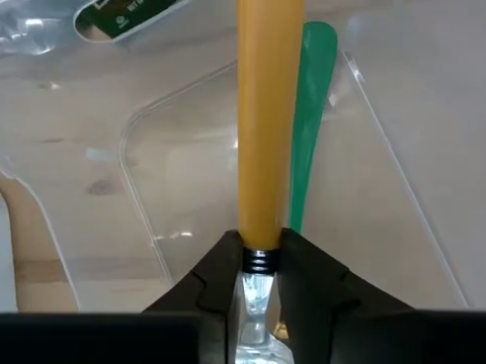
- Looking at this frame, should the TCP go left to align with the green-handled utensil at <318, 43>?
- no
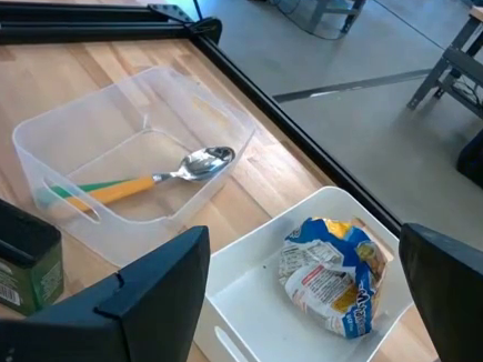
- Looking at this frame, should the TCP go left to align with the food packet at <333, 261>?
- no
